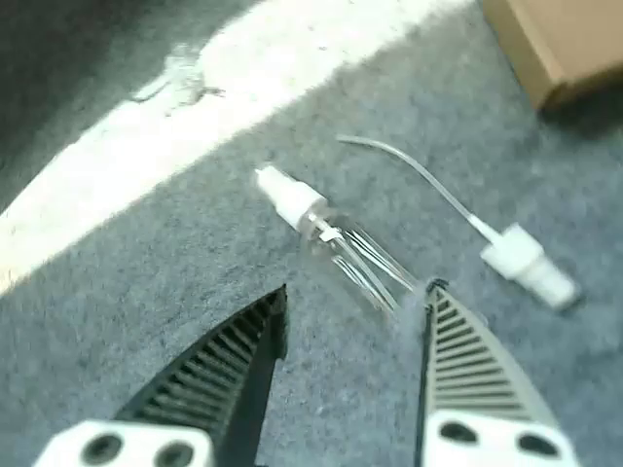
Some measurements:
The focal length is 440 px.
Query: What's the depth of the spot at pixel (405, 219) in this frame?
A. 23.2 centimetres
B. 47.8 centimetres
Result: A. 23.2 centimetres
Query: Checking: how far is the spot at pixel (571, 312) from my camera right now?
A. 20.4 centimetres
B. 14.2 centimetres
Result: A. 20.4 centimetres
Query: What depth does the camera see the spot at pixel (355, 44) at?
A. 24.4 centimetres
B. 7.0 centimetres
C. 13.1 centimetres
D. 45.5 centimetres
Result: A. 24.4 centimetres
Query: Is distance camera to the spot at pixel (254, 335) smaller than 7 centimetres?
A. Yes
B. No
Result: B. No
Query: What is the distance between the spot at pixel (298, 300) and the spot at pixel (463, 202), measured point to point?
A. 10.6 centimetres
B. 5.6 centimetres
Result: A. 10.6 centimetres
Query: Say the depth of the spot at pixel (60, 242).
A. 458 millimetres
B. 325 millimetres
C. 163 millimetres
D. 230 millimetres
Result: B. 325 millimetres
